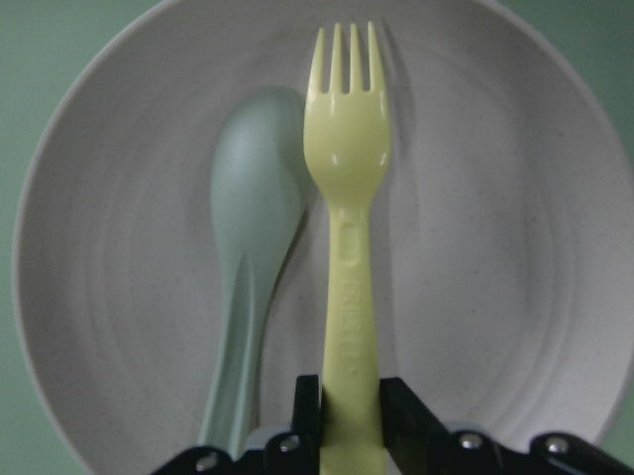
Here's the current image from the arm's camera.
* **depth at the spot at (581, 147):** 14.5 centimetres
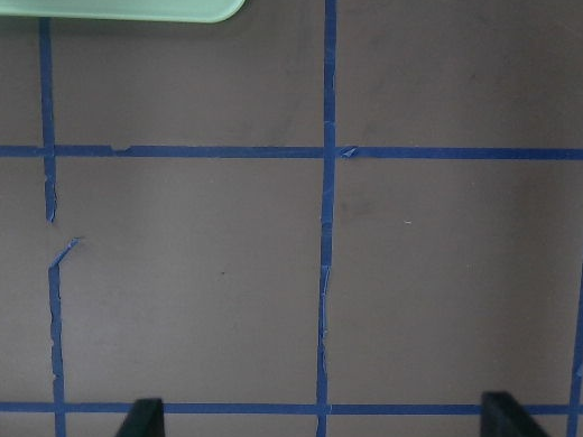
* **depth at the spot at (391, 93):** 45.2 centimetres
